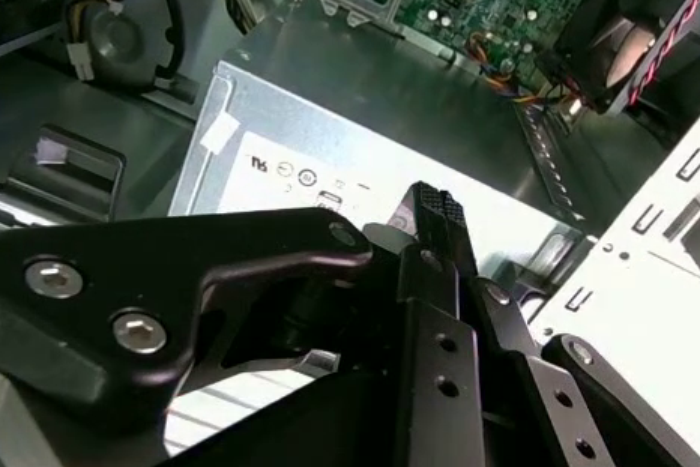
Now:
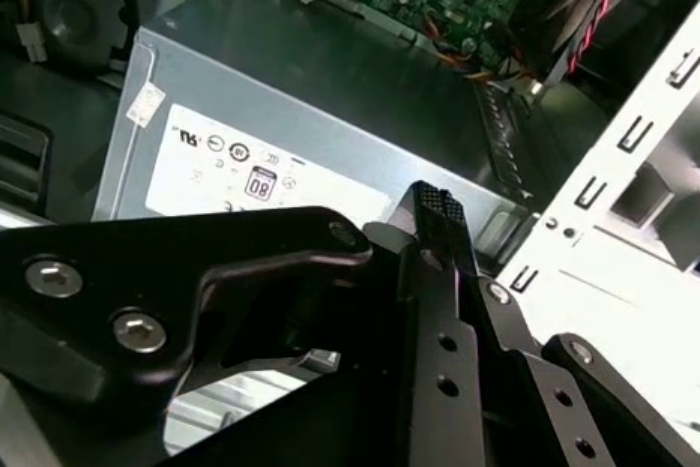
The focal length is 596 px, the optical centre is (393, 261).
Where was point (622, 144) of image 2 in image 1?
[680, 174]
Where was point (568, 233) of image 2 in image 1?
[623, 256]
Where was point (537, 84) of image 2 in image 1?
[577, 106]
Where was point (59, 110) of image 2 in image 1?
[109, 128]
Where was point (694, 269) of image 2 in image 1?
out of view
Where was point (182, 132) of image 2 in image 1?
[253, 159]
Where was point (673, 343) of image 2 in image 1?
[696, 352]
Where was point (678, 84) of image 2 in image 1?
out of view
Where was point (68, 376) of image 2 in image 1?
on the gripper
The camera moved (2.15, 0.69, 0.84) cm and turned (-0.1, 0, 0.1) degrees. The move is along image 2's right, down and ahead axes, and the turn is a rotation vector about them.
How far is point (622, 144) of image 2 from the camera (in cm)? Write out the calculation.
Match in image 1: (680, 174)
Lens distortion: small
With the camera's turn undone = (680, 174) rotated by (0.1, 0, -0.1) degrees = (680, 172)
Parallax in x = 680 - 622 = 58 px
Pixels from centre = 680 - 393 = 287 px
Depth = (focal length * move right - pixels from centre * move ahead) / parallax = (596 * 2.15 - 287 * 0.84) / 58 = (1281.4 - 241.08) / 58 = 1040.32 / 58 = 17.9 cm
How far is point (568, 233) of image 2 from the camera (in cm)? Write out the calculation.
Match in image 1: (623, 256)
Lens distortion: small
With the camera's turn undone = (623, 256) rotated by (0.1, 0, -0.1) degrees = (623, 255)
Parallax in x = 623 - 568 = 55 px
Pixels from centre = 623 - 393 = 230 px
Depth = (focal length * move right - pixels from centre * move ahead) / parallax = (596 * 2.15 - 230 * 0.84) / 55 = (1281.4 - 193.2) / 55 = 1088.2 / 55 = 19.8 cm
